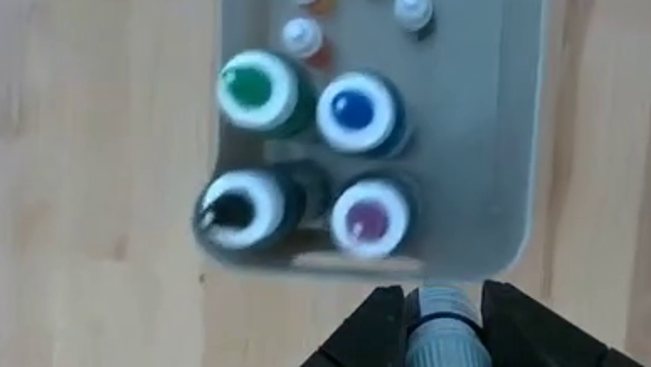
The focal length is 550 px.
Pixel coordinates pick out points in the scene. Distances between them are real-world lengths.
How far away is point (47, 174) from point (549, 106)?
11.17 inches

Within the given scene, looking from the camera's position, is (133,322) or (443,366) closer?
(443,366)

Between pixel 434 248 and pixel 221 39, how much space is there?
0.528 ft

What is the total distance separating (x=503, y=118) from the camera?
0.914ft

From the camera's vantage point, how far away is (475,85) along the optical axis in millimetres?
281

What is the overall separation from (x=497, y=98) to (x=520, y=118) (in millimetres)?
16

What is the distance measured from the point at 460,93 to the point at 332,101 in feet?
0.365

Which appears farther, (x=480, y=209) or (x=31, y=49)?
(x=31, y=49)

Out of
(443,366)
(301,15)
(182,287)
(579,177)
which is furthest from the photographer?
(182,287)

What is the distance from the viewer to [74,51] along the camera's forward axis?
325 millimetres

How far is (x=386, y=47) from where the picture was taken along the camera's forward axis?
0.288m

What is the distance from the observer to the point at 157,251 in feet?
1.057

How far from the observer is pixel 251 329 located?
313 mm

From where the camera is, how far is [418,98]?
0.286m

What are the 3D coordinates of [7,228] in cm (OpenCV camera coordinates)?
(-18.5, 2.7, 34.0)

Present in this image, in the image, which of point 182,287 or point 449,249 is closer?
point 449,249

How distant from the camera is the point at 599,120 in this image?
269 millimetres

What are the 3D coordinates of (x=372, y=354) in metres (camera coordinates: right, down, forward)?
(0.007, 0.023, 0.073)

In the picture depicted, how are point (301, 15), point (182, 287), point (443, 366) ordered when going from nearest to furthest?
point (443, 366) < point (301, 15) < point (182, 287)

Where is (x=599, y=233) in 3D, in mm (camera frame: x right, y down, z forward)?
(145, 26, 272)

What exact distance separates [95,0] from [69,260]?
5.83 inches

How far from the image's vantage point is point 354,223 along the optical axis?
19.7 centimetres

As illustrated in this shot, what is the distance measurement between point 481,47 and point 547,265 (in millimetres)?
120
